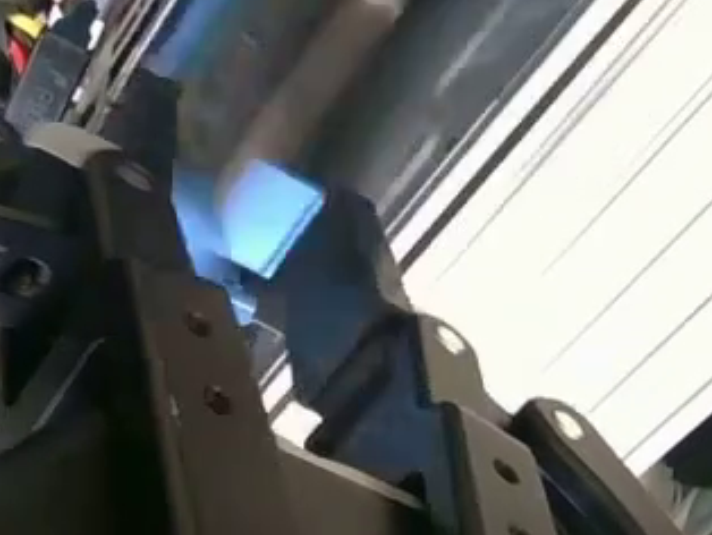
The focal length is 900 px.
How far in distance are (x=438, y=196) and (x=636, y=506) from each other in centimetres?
9.9

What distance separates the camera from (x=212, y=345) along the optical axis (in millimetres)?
89

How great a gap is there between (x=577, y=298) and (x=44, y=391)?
0.360 m

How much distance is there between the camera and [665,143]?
15.48 inches

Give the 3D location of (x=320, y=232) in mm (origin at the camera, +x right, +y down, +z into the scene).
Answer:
(-6, -6, 152)

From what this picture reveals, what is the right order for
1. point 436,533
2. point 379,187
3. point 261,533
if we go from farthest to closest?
point 379,187 > point 436,533 > point 261,533

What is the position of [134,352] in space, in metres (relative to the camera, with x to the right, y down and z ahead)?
(-0.021, 0.008, 0.084)

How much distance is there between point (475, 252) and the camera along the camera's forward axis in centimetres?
41.0

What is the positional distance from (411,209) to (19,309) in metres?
0.117

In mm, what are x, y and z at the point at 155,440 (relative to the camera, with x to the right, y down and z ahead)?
(-17, 15, 76)

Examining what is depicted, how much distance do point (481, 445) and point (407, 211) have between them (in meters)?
0.110

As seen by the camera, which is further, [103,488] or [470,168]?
[470,168]

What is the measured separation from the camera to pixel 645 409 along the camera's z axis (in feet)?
1.576

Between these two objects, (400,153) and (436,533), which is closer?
(436,533)

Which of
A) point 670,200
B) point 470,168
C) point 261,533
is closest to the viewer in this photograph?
point 261,533

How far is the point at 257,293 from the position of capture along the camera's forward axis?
0.714ft

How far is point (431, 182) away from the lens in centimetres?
20.3

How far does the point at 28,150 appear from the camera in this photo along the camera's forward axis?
104mm

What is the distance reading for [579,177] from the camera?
15.60 inches

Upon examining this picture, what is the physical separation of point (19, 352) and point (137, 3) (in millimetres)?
144

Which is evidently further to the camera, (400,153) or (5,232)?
(400,153)

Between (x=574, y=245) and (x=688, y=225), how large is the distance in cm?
4.9

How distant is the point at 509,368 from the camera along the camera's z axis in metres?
0.449
